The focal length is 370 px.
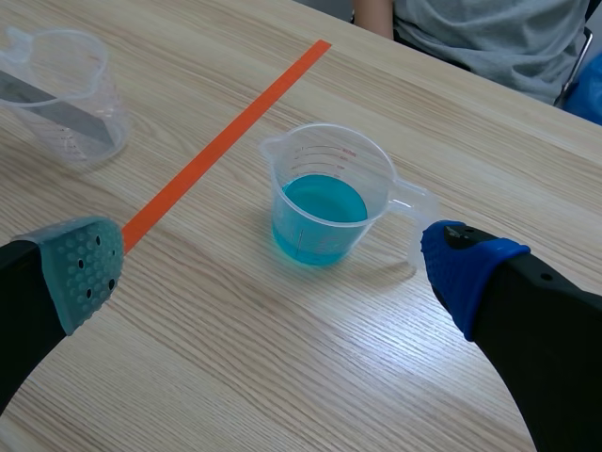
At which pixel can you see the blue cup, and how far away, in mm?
[324, 202], 318 mm

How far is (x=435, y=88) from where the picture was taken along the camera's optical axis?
0.46m

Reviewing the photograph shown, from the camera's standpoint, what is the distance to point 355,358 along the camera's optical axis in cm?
28.0

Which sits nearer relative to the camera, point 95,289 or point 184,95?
point 95,289

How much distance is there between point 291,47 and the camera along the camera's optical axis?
477mm

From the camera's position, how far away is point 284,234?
287mm

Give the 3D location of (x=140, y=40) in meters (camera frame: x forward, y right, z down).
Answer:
(0.455, -0.207, -0.229)

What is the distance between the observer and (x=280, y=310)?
29.4cm

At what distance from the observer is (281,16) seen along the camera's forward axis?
20.16 inches

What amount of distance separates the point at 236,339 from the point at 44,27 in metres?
0.46

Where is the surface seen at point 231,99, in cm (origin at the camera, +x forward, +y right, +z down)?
(41.5, -8.5, -14.0)

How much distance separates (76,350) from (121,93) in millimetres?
277

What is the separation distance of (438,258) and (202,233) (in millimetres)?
252

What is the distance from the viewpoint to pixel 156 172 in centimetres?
35.1

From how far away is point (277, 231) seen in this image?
11.71 inches

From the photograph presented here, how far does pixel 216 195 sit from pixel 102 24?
1.024 feet

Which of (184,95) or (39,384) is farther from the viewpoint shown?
(184,95)

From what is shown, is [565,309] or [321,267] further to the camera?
[321,267]
